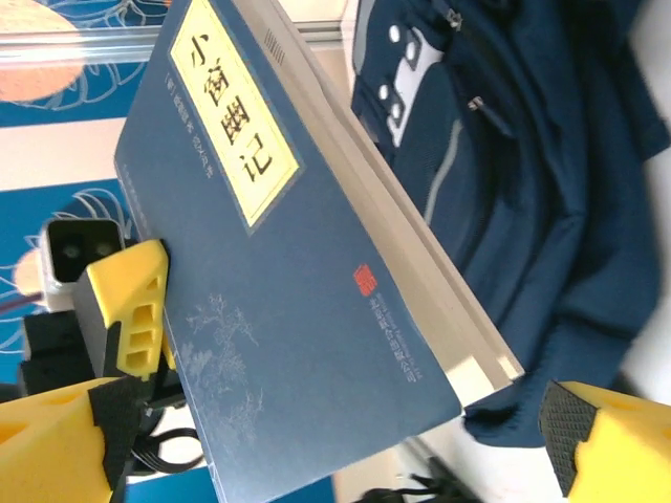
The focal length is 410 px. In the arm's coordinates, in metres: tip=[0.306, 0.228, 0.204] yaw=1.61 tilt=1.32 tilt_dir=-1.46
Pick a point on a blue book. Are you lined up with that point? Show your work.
Blue book: at (329, 335)
Going straight down, the gripper lands at: (431, 380)
Gap right in the picture ~ -0.026 m
Gap up in the picture ~ -0.005 m (measured in the arm's xy plane; from this camera angle, the point appears above the landing spot)
Picture right, in the arm's axes = (cos(yaw), sin(yaw)) = (cos(1.61), sin(1.61)) = (-0.039, 0.999)
Picture up, in the arm's axes = (-sin(yaw), cos(yaw)) = (-0.999, -0.039)
Move = gap right * picture right + gap up * picture up = -0.026 * (-0.039, 0.999) + (-0.005) * (-0.999, -0.039) = (0.006, -0.026) m
New position = tip + move = (0.306, 0.228) + (0.006, -0.026) = (0.312, 0.202) m
Length of the move = sqrt(0.006**2 + (-0.026)**2) = 0.027 m
Lined up (within 0.02 m)? 0.027 >= 0.02, so no
